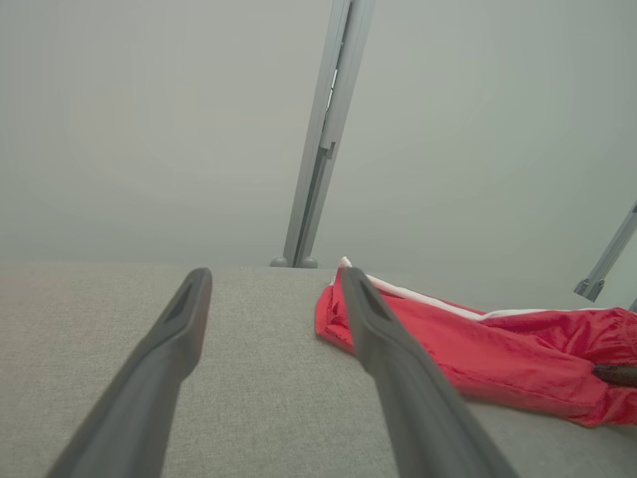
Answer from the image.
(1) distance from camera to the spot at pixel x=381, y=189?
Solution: 75.0 cm
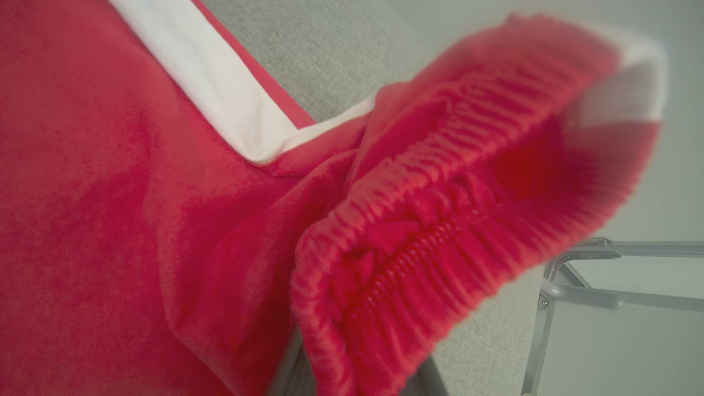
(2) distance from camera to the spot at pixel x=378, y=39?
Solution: 17.7 cm
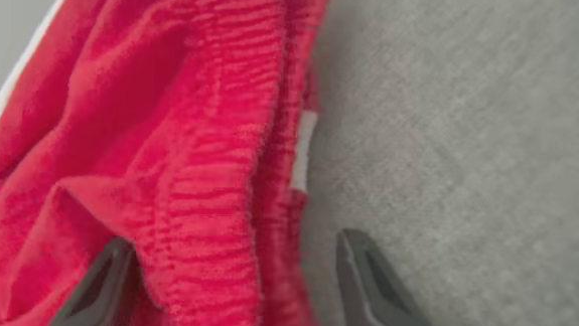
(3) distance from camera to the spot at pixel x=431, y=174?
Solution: 9.4 cm
